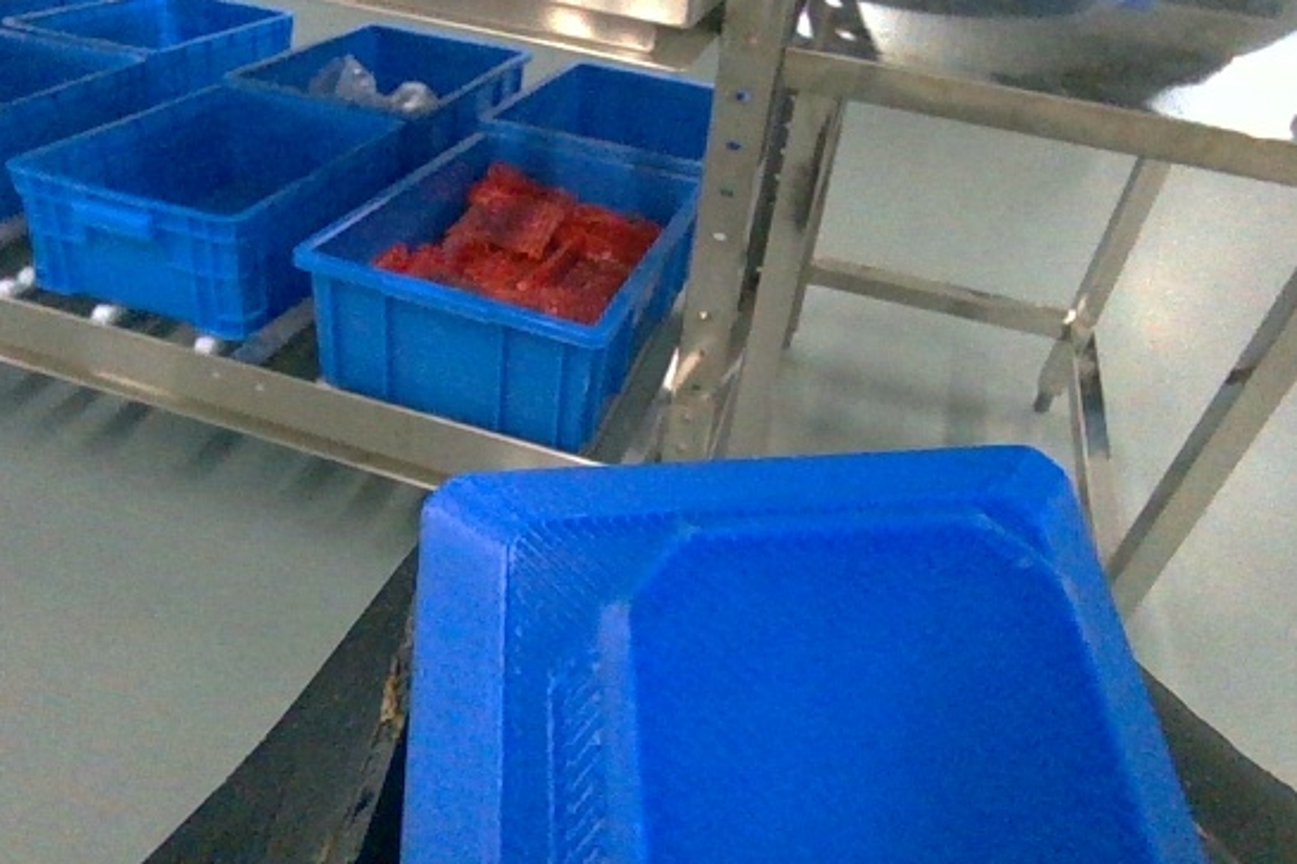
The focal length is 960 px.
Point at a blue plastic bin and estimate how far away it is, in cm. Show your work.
Location: (846, 665)
Edge pixels: (415, 664), (1133, 664)
Size in the image = 1133 - 415 = 718 px
Physical size: about 4.9 cm
Distance from the camera = focal length * physical size / size in the image = 960 * 4.9 / 718 = 6.6 cm
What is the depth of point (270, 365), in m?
1.130
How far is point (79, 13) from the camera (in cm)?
172.6
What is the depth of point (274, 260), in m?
1.140
